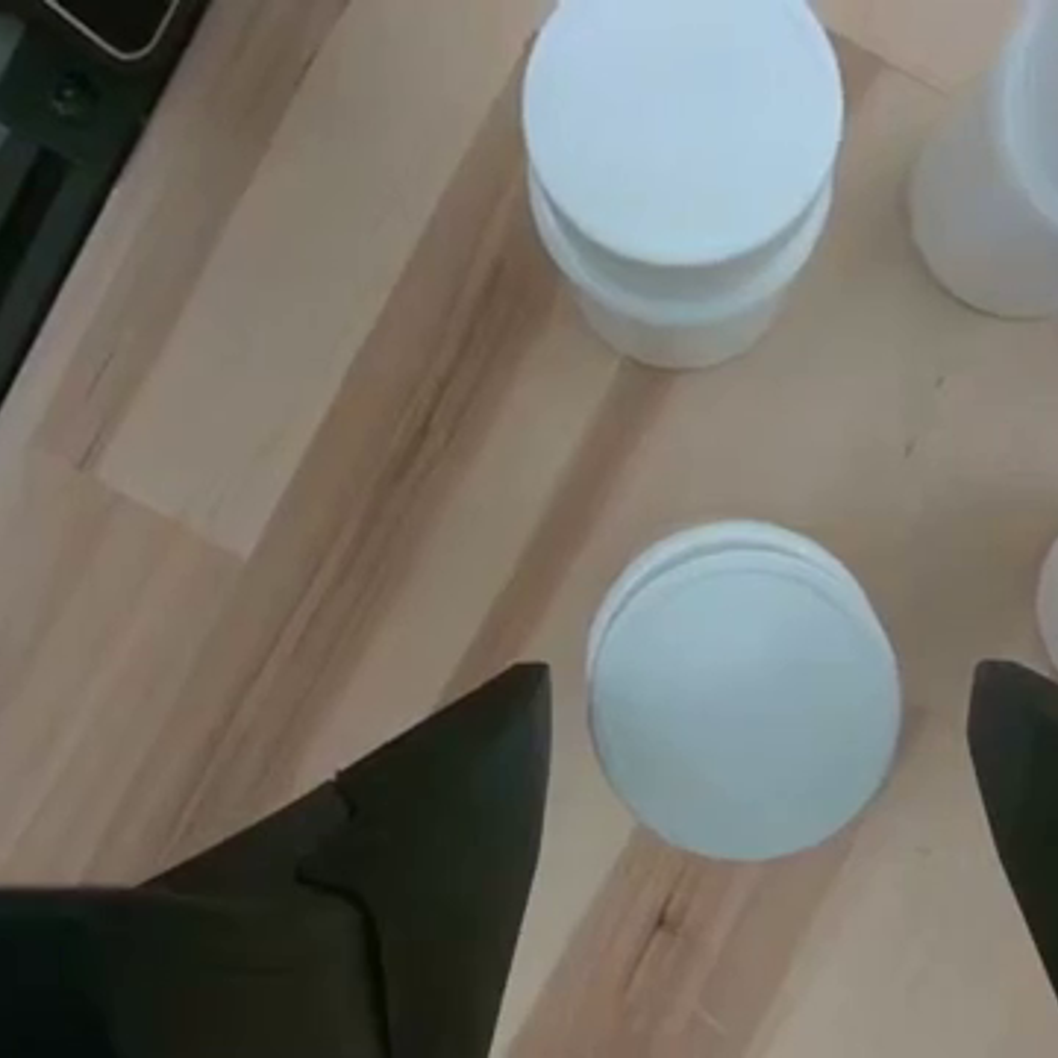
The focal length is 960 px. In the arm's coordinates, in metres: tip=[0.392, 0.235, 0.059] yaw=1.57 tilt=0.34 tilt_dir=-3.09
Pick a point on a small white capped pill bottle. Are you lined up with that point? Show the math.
Small white capped pill bottle: at (745, 692)
Going straight down, the gripper lands at: (767, 696)
Gap right in the image ≈ -0.002 m
Gap up in the image ≈ 0.001 m
Image right, in the arm's axes = (cos(yaw), sin(yaw)) = (cos(1.57), sin(1.57)) = (0.001, 1.000)
Image up, in the arm's axes = (-sin(yaw), cos(yaw)) = (-1.000, 0.001)
Move = gap right × image right + gap up × image up = -0.002 × (0.001, 1.000) + 0.001 × (-1.000, 0.001) = (-0.001, -0.002) m
Target = tip + move = (0.392, 0.235) + (-0.001, -0.002) = (0.391, 0.233) m
Distance to move = √((-0.001)² + (-0.002)²) = 0.002 m
Lined up (within 0.02 m)? 0.002 < 0.02, so yes
